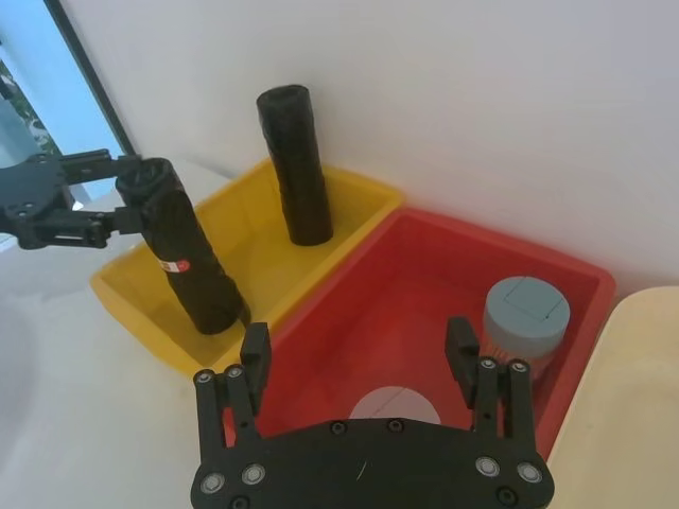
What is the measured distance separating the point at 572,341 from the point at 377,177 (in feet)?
0.754

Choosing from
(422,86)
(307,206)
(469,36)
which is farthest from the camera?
(307,206)

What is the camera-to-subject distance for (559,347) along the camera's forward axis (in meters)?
0.279

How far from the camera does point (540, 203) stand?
0.314m

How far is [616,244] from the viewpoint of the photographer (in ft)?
0.962

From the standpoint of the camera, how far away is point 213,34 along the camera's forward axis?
1.455 ft

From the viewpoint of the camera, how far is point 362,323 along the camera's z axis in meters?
0.365

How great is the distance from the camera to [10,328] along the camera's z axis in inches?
16.70

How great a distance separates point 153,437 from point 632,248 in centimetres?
38.0

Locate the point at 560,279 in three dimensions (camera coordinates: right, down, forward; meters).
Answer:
(0.159, 0.018, 0.300)

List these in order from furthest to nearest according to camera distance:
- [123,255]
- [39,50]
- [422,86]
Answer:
[39,50], [123,255], [422,86]

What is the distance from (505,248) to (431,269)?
0.256ft

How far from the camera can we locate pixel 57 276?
46.7 cm

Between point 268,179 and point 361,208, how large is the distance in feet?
0.373

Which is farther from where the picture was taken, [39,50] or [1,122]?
[1,122]

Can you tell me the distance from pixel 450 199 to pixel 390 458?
0.963ft

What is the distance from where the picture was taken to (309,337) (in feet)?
1.009

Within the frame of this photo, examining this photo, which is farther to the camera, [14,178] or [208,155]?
[208,155]

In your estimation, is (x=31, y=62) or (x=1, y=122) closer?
(x=31, y=62)

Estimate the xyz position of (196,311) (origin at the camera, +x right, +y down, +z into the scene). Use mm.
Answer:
(-125, 49, 359)

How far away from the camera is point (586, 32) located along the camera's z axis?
0.232 m

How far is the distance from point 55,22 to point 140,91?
0.191 meters

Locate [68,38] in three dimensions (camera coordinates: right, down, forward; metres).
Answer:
(-0.442, -0.350, 0.667)
